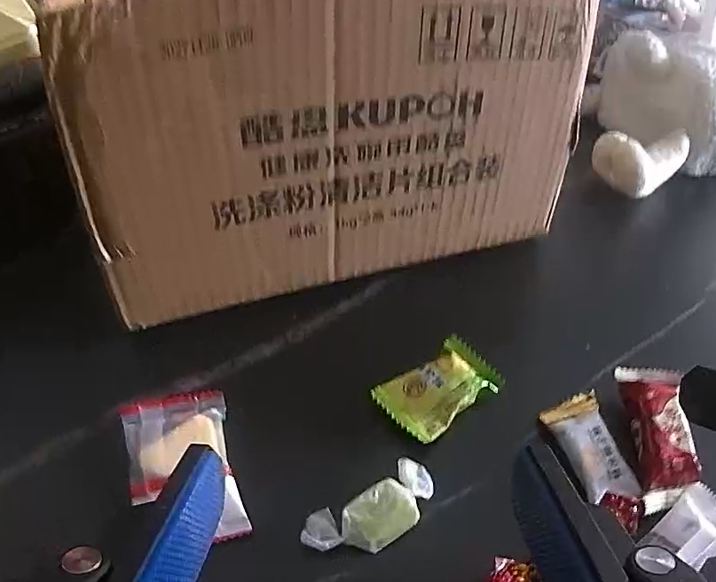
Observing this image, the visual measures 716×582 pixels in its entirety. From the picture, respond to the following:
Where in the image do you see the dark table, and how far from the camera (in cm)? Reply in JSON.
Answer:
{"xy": [19, 386], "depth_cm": 22.0}

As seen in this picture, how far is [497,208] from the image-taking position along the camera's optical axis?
0.27 metres

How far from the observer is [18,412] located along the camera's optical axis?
209 mm

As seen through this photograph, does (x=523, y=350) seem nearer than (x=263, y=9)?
No

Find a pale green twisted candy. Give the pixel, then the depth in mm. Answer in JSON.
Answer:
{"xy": [370, 515], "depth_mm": 176}

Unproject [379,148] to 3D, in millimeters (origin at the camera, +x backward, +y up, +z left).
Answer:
(-219, 58, -9)

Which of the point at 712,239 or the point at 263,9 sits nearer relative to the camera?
the point at 263,9

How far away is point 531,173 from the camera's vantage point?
0.842 feet

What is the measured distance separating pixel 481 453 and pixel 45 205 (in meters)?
0.30

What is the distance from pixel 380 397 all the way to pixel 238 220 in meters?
0.09

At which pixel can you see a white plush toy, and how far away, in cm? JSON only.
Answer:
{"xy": [694, 111], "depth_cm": 33.3}

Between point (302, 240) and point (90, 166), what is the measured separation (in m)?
0.10

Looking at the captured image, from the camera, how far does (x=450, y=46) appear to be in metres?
0.20

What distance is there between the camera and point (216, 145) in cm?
19.1

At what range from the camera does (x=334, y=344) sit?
0.24 m

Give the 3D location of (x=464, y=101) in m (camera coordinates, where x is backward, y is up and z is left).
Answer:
(-0.216, 0.080, -0.044)

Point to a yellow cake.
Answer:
[179, 437]

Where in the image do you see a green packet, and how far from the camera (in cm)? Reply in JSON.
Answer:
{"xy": [436, 399], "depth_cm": 21.0}

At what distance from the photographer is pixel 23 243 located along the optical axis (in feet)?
0.97

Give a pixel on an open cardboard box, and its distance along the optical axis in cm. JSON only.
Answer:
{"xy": [321, 120], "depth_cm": 20.1}

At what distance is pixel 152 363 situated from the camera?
233mm

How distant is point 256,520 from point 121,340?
113 millimetres

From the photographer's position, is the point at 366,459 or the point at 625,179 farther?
the point at 625,179
